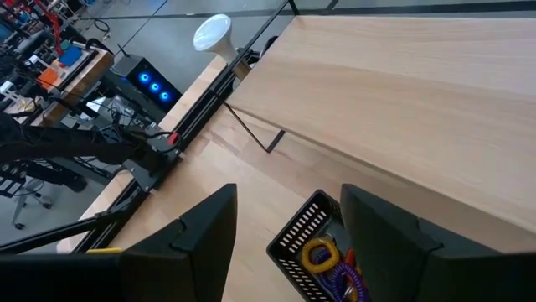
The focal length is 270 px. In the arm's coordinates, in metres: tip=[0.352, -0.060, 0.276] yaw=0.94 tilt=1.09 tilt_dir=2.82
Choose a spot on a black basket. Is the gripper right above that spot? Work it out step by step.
Black basket: pixel (316, 221)
Spot straight below the gripper: (376, 272)
Error right in the picture ≈ -0.084 m
Error up in the picture ≈ 0.102 m
Picture right, in the arm's axes = (cos(yaw), sin(yaw)) = (cos(0.94), sin(0.94)) = (0.590, 0.808)
Picture up, in the arm's axes = (-sin(yaw), cos(yaw)) = (-0.808, 0.590)
Move = error right · picture right + error up · picture up = -0.084 · (0.590, 0.808) + 0.102 · (-0.808, 0.590) = (-0.132, -0.008) m
New position = tip + move = (0.352, -0.060) + (-0.132, -0.008) = (0.220, -0.068) m
Length of the move = √((-0.132)² + (-0.008)²) = 0.132 m
Lined up (within 0.02 m)? 0.132 ≥ 0.02, so no
